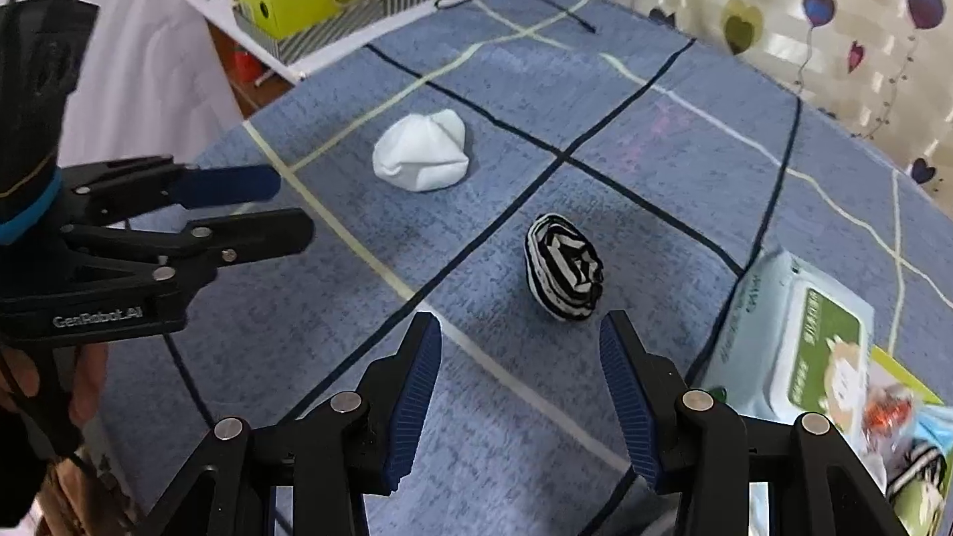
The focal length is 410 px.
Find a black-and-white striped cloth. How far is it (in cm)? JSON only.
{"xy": [565, 269], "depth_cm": 23.2}
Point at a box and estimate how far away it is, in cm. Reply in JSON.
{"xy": [290, 0], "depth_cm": 40.6}
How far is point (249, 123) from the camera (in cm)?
33.5
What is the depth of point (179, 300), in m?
0.090
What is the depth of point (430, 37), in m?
0.425
